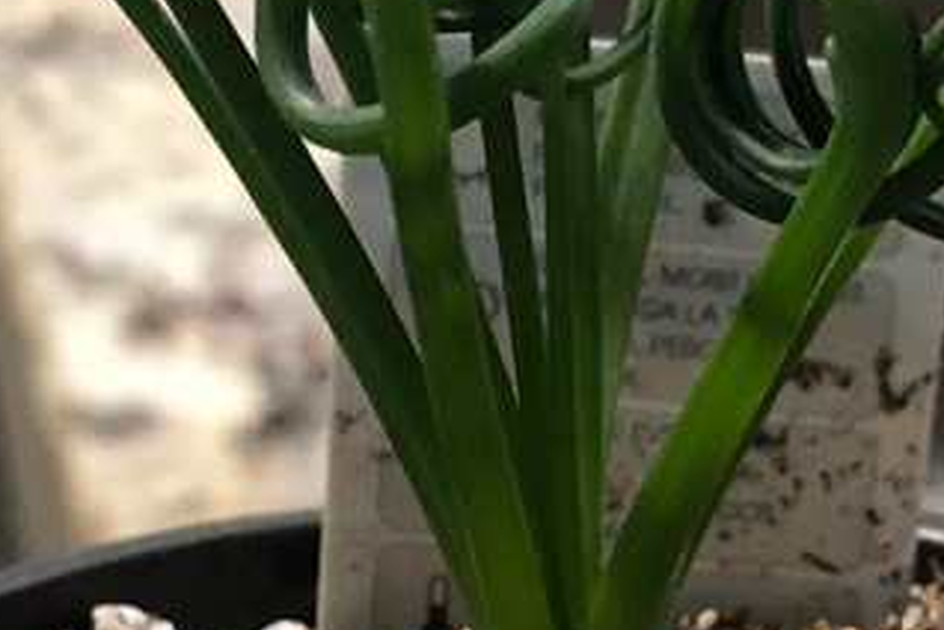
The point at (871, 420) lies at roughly 31.2 centimeters from the camera.
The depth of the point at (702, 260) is 31.4 centimeters.
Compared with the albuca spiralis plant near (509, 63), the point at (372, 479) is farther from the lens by 7.0 centimeters.
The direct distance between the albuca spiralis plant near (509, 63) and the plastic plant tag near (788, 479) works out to 7.8 centimeters.
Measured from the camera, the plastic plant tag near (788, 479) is 31.7 centimeters away.
